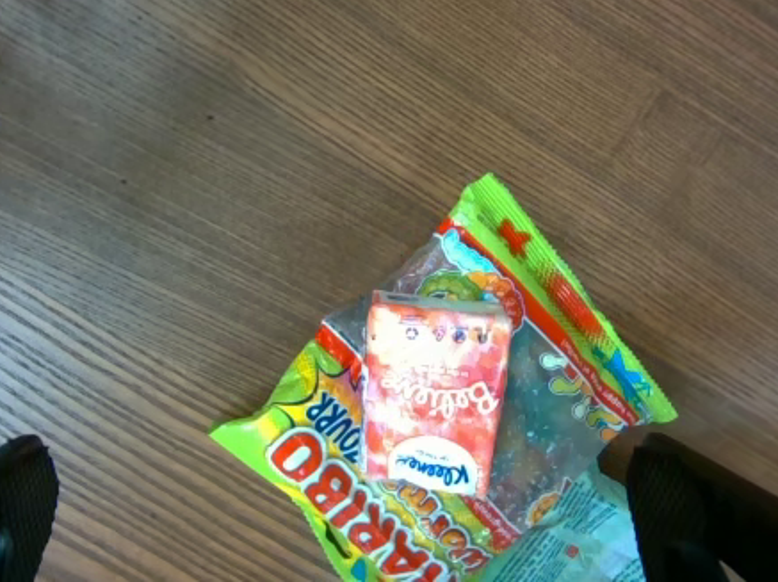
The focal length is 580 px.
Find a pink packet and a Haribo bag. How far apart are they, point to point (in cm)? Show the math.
Pink packet: at (437, 339), depth ≈ 20.7 cm
Haribo bag: at (405, 531), depth ≈ 24.9 cm
Offset across the image ≈ 8.9 cm
Depth offset = 24.9 - 20.7 = 4.2 cm
Total distance = √(offset across the image² + depth offset²) = √(8.9² + 4.2²) = 9.8 cm
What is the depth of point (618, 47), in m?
0.25
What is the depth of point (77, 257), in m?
0.25
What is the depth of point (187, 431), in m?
0.26
